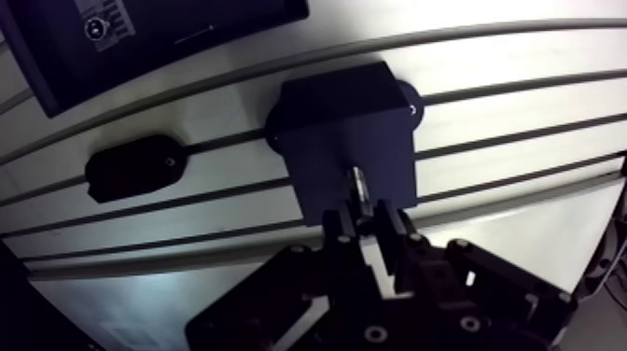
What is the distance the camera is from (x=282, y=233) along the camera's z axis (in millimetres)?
344

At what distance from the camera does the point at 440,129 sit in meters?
0.268

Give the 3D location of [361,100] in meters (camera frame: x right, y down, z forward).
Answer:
(0.035, -0.045, 0.197)

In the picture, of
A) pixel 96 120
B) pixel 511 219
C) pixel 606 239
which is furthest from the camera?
pixel 606 239

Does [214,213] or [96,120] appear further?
[214,213]

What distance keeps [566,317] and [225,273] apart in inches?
12.78

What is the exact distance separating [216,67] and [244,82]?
0.075ft

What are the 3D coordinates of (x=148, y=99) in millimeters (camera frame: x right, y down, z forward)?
(-119, -63, 260)

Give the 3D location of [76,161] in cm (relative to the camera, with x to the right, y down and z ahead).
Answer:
(-21.0, -1.7, 28.8)

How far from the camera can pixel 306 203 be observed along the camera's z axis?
22.1 centimetres

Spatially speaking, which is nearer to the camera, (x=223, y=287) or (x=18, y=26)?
(x=18, y=26)

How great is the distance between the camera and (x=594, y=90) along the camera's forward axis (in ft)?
0.771

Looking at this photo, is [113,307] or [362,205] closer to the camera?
[362,205]

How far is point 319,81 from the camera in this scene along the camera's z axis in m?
0.230

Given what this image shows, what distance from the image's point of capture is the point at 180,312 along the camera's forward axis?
0.419 meters

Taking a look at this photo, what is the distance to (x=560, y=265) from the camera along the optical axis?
370 millimetres

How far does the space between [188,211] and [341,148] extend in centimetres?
18.6

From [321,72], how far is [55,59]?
20.3 centimetres

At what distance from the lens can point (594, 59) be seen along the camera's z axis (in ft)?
0.711

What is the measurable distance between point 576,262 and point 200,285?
485 millimetres

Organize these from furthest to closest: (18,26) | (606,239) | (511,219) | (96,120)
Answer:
(606,239), (511,219), (96,120), (18,26)

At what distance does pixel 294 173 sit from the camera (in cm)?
20.7

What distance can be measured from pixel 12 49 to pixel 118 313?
37.9 centimetres
